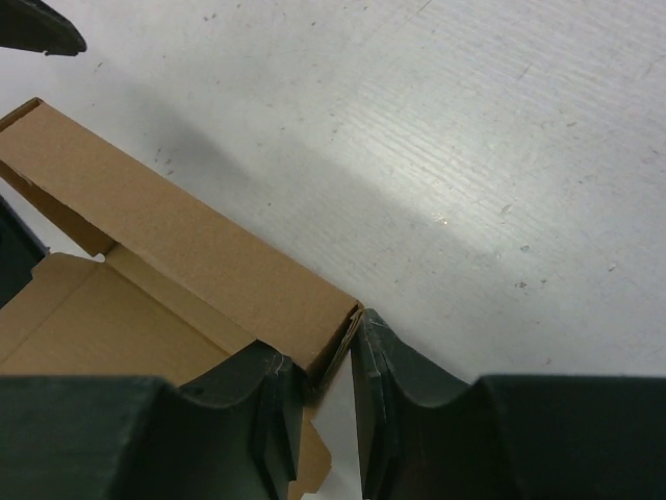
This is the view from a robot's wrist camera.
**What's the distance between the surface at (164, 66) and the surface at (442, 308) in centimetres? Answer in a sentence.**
That's roughly 25.0 cm.

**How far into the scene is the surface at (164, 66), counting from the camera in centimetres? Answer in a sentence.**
That's 28.8 cm.

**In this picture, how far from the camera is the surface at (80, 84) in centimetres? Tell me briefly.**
Roughly 31.6 cm from the viewpoint.

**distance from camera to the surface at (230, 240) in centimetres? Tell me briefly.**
11.2 cm or so.

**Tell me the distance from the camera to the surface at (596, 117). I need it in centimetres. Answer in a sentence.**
It's roughly 19.5 cm from the lens.

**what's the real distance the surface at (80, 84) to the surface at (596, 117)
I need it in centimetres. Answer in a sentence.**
They're about 35.1 cm apart.

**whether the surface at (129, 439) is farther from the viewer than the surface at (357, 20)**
No

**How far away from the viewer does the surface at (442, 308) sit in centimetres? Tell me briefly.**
21.4 cm, roughly.

